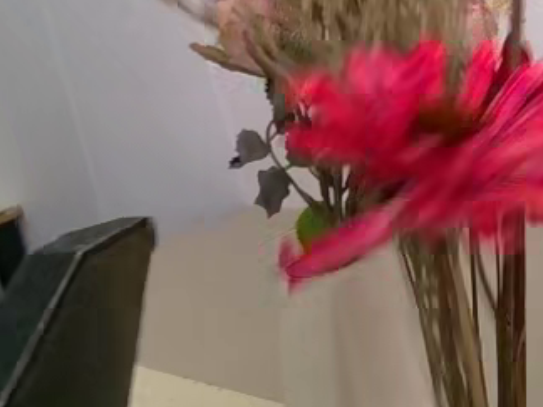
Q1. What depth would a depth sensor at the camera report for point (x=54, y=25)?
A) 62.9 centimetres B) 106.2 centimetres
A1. B) 106.2 centimetres

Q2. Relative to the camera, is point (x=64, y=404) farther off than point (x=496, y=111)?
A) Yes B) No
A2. B) No

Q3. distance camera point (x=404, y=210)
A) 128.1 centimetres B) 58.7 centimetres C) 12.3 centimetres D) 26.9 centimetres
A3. C) 12.3 centimetres

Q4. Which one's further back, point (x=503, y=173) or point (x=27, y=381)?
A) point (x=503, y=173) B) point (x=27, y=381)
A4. A) point (x=503, y=173)

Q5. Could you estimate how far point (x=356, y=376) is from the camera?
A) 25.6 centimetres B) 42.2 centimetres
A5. A) 25.6 centimetres

